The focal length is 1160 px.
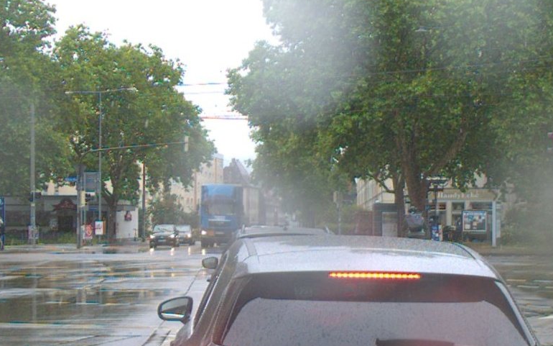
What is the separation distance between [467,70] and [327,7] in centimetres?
834

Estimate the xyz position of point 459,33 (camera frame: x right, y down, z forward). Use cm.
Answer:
(1106, -803, 7050)

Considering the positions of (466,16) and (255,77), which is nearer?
(466,16)

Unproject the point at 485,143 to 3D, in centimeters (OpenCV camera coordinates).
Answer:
(1326, -176, 7349)

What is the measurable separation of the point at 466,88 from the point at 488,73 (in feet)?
5.02

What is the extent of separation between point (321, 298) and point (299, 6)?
58.8 m

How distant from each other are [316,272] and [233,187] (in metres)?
69.6

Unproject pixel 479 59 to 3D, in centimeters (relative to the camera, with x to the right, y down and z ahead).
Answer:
(1140, -608, 6531)

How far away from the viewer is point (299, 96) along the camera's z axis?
6338 centimetres

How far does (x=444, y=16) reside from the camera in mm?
59369

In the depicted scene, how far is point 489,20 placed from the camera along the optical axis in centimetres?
6042

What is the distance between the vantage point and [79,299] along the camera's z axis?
70.7 meters

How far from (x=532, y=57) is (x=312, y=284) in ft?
203

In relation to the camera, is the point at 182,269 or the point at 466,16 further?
the point at 466,16

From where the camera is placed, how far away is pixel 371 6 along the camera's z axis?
61027 mm

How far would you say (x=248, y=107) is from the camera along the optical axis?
64659 millimetres

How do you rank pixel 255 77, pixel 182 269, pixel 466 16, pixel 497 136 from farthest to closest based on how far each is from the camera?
pixel 497 136
pixel 255 77
pixel 466 16
pixel 182 269

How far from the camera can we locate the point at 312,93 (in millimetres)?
62830

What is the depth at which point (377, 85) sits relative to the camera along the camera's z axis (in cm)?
6199

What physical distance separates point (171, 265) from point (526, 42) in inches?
2270

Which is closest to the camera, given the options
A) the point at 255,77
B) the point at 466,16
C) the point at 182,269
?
the point at 182,269

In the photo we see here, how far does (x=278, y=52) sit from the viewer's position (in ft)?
230

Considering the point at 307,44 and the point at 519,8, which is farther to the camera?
the point at 307,44
